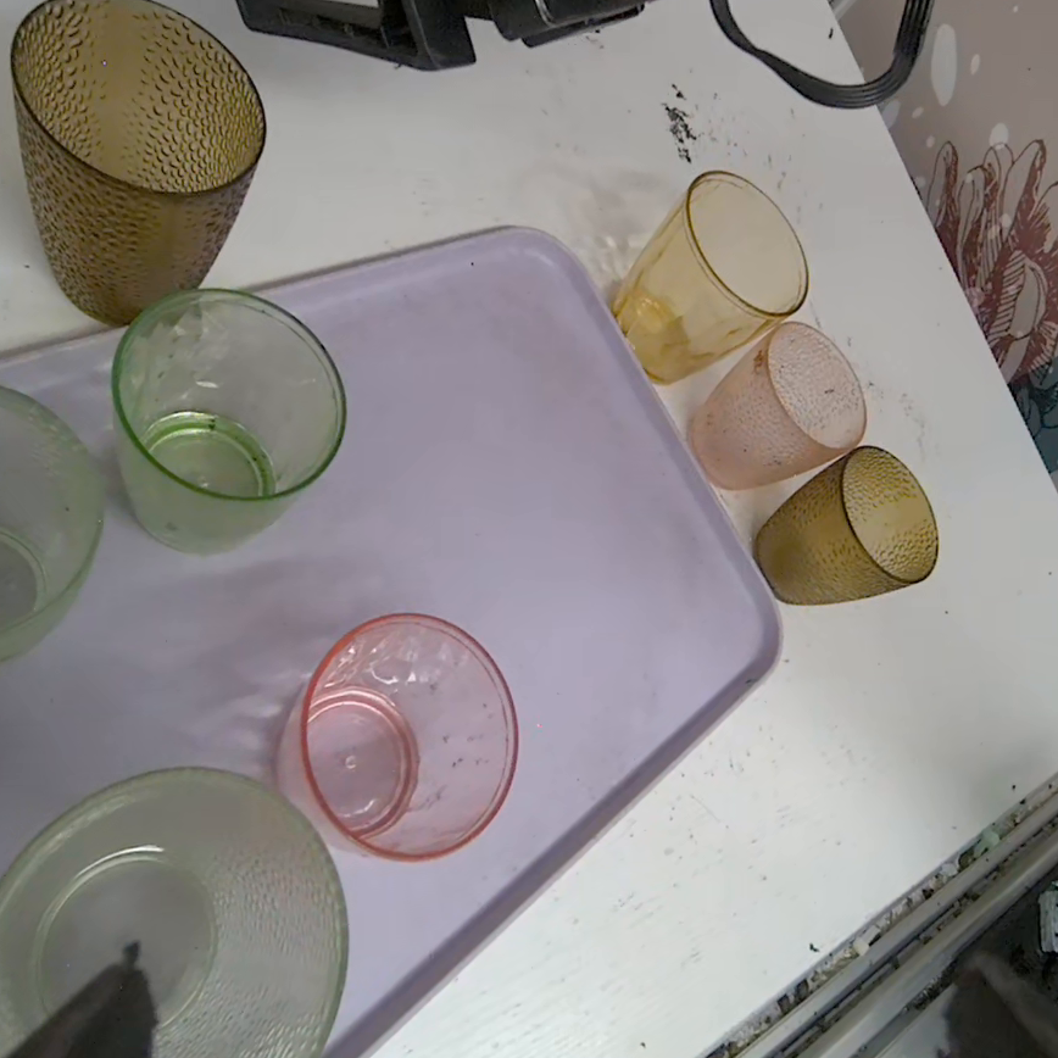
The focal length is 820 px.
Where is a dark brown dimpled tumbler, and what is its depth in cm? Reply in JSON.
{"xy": [142, 126], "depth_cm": 32.5}
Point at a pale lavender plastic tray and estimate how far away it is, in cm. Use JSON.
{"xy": [516, 506], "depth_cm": 41.0}
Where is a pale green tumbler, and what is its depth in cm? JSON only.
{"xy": [230, 410], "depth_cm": 34.1}
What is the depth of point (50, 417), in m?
0.239
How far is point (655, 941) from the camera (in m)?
0.372
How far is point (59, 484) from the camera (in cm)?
25.4
